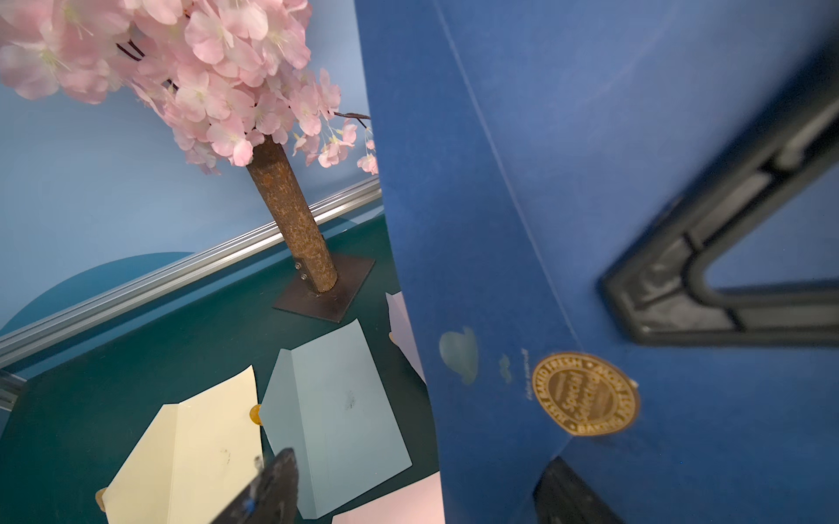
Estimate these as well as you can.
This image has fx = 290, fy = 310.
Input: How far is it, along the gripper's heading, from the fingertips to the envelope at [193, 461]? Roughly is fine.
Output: 17cm from the fingertips.
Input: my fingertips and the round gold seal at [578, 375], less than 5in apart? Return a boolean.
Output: True
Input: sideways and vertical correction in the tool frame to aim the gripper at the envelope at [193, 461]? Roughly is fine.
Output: Go 27cm left and 25cm down.
